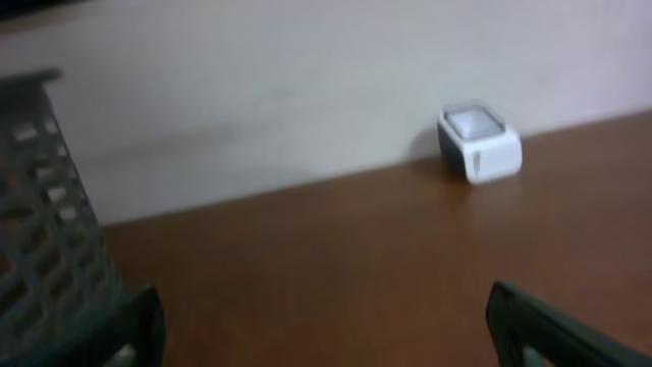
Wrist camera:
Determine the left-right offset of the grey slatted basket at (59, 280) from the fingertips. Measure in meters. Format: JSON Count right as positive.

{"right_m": -0.223}

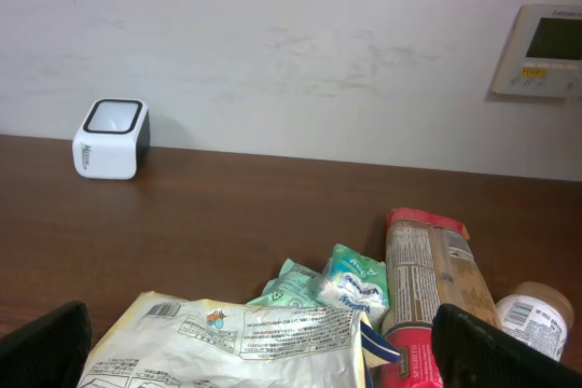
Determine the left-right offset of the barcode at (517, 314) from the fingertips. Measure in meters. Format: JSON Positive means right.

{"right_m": 0.205}

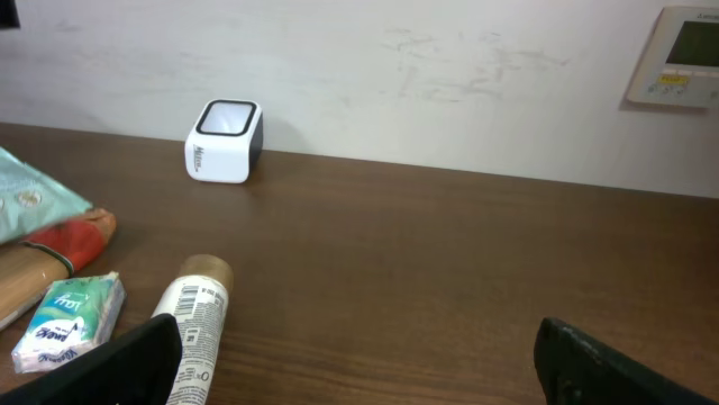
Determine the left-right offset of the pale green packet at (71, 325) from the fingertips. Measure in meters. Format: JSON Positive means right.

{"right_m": -0.205}

